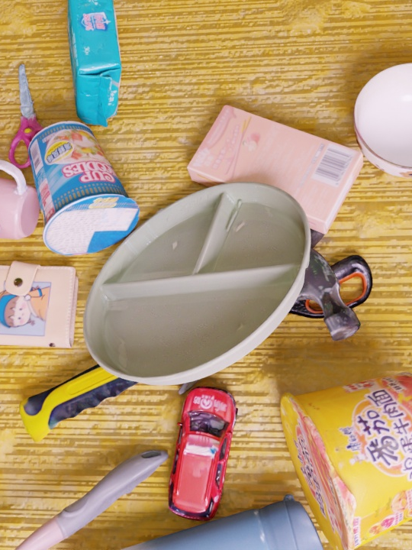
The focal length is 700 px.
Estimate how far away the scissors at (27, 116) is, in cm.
77.4
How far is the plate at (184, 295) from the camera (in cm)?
63.4
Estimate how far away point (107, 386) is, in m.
0.642
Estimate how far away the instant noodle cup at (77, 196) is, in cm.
70.4
